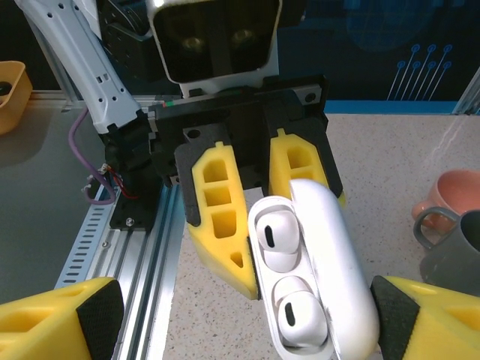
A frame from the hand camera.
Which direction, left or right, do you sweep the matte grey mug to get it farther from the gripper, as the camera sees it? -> right
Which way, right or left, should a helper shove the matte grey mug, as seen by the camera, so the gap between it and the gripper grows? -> right
